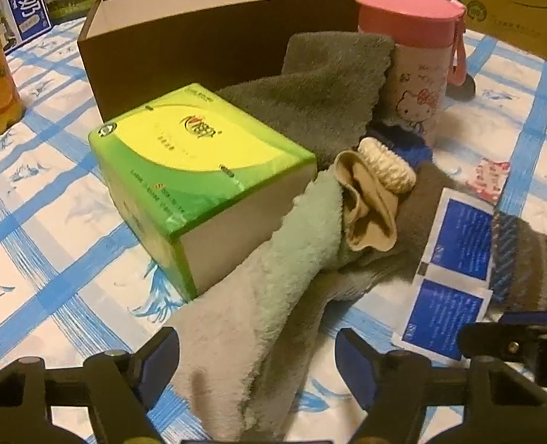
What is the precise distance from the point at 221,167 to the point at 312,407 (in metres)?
0.14

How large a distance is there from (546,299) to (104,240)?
324mm

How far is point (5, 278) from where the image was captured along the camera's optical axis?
0.27 m

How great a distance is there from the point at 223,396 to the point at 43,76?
636mm

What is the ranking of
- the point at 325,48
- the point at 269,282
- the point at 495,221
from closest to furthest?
the point at 269,282
the point at 495,221
the point at 325,48

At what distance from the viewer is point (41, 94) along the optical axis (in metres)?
0.50

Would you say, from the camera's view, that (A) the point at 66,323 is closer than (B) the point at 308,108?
Yes

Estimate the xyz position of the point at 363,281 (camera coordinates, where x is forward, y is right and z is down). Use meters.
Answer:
(0.243, 0.057, 0.037)

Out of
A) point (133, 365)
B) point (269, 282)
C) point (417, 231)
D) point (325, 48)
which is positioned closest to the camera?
point (133, 365)

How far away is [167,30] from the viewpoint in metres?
0.32

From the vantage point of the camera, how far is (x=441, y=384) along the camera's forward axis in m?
0.08

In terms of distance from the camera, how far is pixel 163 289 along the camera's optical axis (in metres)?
0.26

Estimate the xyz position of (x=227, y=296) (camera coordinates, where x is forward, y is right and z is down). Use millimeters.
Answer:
(182, -22, 35)

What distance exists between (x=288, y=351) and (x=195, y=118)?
0.511 feet

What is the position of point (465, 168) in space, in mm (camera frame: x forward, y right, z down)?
(330, 177, -51)

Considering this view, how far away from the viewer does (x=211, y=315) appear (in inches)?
7.05

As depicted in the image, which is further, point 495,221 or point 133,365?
point 495,221

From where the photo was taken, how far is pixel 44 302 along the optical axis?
0.819ft

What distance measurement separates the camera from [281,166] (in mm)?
215

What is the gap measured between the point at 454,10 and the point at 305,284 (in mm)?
259

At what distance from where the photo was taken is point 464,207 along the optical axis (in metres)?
0.21

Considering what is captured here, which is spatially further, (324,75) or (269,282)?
(324,75)

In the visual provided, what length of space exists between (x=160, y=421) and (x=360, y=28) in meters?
0.32
